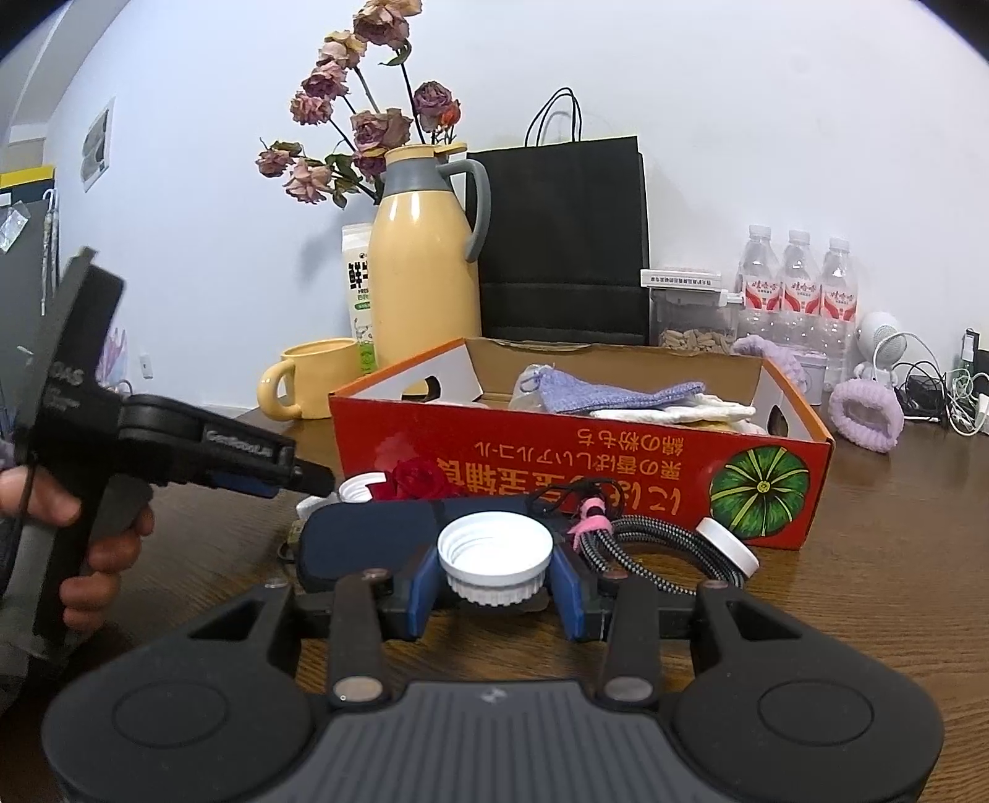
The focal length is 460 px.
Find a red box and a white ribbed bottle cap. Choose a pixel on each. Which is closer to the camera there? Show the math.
Red box: pixel (757, 483), depth ≈ 22.4 cm
White ribbed bottle cap: pixel (496, 556), depth ≈ 13.3 cm
Comparison: 13.3 < 22.4
Closer to the camera: white ribbed bottle cap
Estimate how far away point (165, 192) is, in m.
0.976
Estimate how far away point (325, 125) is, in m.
0.725
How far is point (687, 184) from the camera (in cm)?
55.4
